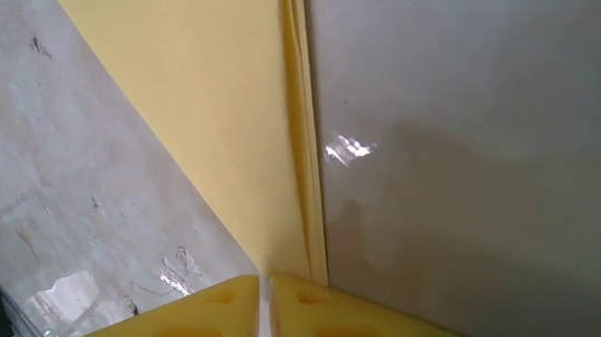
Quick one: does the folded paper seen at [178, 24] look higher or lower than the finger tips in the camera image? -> In the camera image, the folded paper seen at [178, 24] appears higher than the finger tips.
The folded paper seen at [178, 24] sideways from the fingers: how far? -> Measured sideways from the fingers, the position of the folded paper seen at [178, 24] is 1.8 centimetres left.
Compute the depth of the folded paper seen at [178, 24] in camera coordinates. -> The z-distance from the camera to the folded paper seen at [178, 24] is 8.7 centimetres.
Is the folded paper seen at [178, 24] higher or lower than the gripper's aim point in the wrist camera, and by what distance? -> Measured in the wrist cam image, the folded paper seen at [178, 24]'s vertical distance from the end effector's aim line is 5.3 centimetres up.
